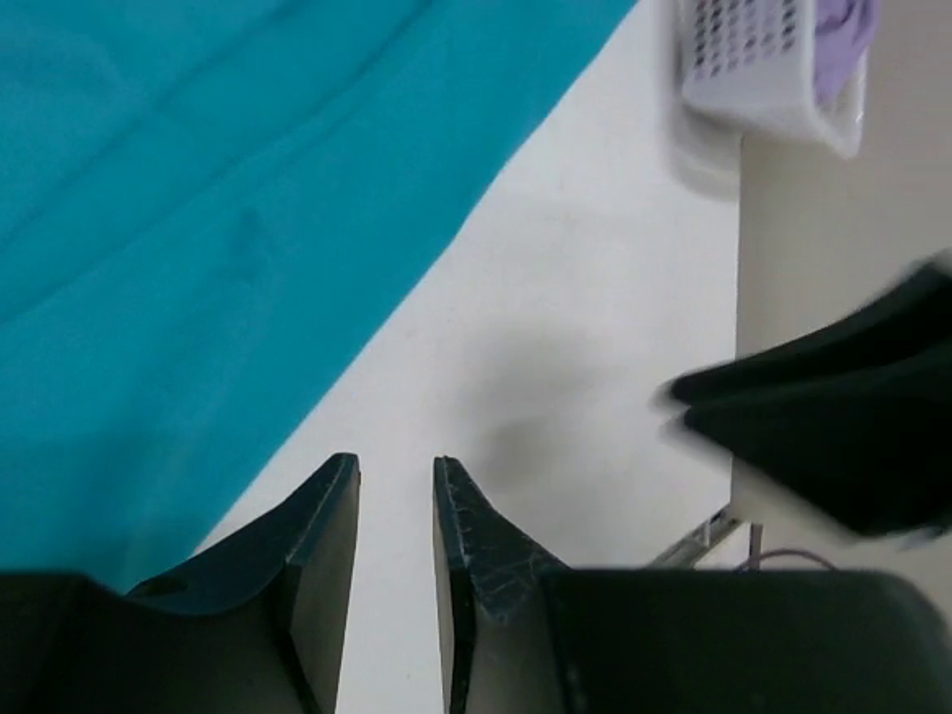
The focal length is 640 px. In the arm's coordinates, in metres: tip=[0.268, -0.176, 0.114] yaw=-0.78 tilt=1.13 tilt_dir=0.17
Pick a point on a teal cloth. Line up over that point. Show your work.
Teal cloth: at (177, 203)
Going straight down, the gripper lands at: (165, 437)
Gap right in the picture ≈ 0.005 m
Gap up in the picture ≈ 0.078 m
Picture right, in the arm's axes = (cos(yaw), sin(yaw)) = (cos(-0.78), sin(-0.78)) = (0.711, -0.703)
Picture up, in the arm's axes = (-sin(yaw), cos(yaw)) = (0.703, 0.711)
Move = gap right · picture right + gap up · picture up = 0.005 · (0.711, -0.703) + 0.078 · (0.703, 0.711) = (0.058, 0.052) m
New position = tip + move = (0.268, -0.176) + (0.058, 0.052) = (0.326, -0.124) m
Distance to move = √(0.058² + 0.052²) = 0.078 m
Already lined up (within 0.02 m)? 0.078 ≥ 0.02, so no
